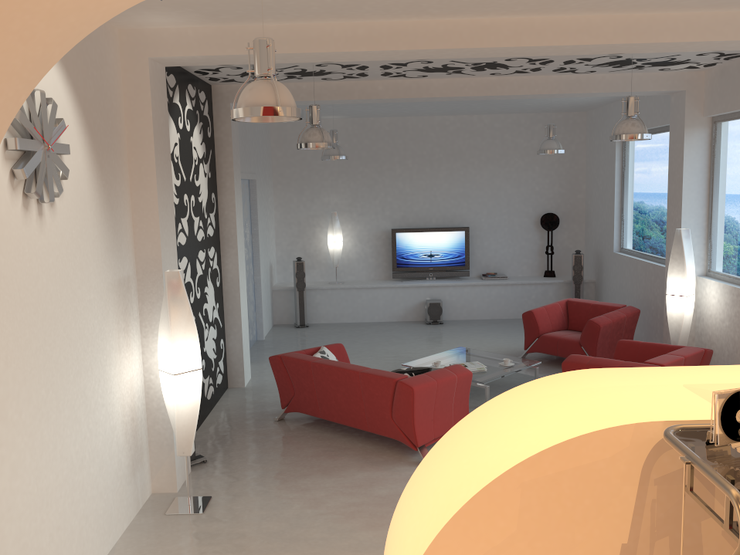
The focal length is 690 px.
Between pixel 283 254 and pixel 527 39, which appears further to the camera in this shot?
pixel 283 254

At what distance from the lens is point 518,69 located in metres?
7.12

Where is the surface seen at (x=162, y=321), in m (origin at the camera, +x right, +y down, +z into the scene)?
(-1.49, 0.32, 4.92)

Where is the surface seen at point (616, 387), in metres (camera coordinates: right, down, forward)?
(0.73, 0.33, 2.02)

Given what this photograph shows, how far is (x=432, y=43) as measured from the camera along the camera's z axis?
4.89 m

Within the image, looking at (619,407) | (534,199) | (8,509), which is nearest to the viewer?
(619,407)

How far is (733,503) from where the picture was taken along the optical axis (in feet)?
4.37

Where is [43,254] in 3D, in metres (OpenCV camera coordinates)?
(-1.77, -0.13, 3.72)

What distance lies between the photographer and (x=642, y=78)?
7623mm

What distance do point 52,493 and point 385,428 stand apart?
2901mm

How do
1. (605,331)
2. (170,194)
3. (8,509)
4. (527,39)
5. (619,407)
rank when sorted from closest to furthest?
(619,407), (8,509), (527,39), (170,194), (605,331)

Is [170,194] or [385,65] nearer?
[170,194]

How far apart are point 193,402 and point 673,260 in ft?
17.6

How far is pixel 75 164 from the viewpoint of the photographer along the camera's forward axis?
4.14 meters

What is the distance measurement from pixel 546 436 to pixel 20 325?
2.78 meters

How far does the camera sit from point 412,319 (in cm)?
1178

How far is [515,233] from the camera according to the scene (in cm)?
1216

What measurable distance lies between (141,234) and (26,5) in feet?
11.4

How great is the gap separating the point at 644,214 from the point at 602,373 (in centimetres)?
830

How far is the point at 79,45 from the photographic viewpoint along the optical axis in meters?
4.23

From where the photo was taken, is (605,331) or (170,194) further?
(605,331)

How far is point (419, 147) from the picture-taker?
39.3 feet

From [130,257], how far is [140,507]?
6.13 feet
